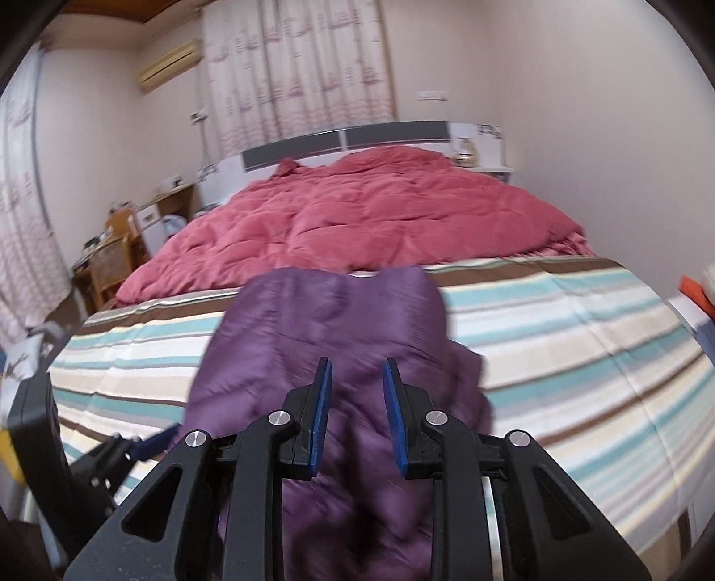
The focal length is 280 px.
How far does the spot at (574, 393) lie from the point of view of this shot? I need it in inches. 9.2 inches
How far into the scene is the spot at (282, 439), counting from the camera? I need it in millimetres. 69 millimetres
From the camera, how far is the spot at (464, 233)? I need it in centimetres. 70.5 centimetres
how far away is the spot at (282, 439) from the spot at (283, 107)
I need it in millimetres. 2527 millimetres
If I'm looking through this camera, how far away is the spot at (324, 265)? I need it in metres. 0.632 metres
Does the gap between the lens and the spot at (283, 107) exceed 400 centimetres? nope
